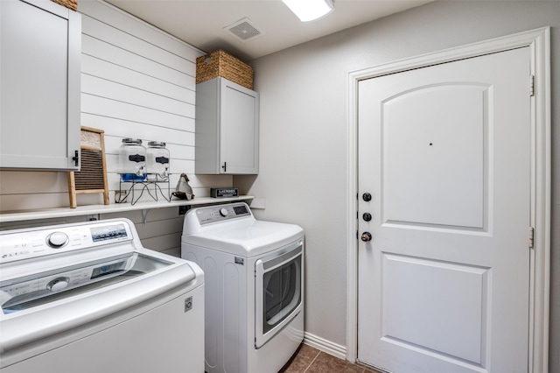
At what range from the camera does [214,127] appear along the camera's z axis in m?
2.19

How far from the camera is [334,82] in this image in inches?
82.8

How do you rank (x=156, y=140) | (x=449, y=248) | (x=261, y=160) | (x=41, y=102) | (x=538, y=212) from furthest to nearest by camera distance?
(x=261, y=160), (x=156, y=140), (x=449, y=248), (x=538, y=212), (x=41, y=102)

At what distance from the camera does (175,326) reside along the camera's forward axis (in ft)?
3.82

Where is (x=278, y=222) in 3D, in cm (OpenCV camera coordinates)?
(-1, 32, 237)

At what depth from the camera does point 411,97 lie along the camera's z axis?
1.82 m

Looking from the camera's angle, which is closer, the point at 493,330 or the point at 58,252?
the point at 58,252

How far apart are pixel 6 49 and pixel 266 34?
1577mm

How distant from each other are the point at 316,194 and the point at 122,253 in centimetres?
140

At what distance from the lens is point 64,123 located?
1.30m

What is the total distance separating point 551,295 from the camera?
1445mm

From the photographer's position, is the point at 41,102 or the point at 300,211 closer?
the point at 41,102

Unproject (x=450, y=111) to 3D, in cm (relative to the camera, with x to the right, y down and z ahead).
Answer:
(107, -47, 169)

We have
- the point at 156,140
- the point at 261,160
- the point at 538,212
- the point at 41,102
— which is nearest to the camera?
the point at 41,102

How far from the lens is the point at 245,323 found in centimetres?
159

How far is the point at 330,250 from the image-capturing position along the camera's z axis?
2.13 metres

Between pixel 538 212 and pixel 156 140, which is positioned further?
pixel 156 140

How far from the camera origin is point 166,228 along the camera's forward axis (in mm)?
2127

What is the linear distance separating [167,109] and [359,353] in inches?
93.7

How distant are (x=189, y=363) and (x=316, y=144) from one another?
166cm

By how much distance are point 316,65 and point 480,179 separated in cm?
143

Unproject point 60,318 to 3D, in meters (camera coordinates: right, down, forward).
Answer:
(-0.69, 0.41, 0.84)

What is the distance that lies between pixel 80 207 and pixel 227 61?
4.96 feet
